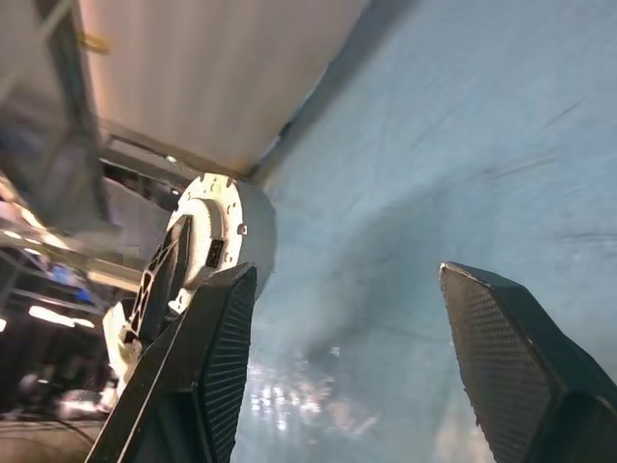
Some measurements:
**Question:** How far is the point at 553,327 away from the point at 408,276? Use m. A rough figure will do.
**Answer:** 0.17 metres

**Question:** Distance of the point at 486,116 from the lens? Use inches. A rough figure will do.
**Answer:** 9 inches

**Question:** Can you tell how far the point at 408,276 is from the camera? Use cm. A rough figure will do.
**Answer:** 24 centimetres

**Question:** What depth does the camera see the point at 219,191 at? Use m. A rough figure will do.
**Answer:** 0.24 metres

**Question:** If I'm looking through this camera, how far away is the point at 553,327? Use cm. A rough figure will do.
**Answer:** 7 centimetres

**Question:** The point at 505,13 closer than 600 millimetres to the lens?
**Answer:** yep

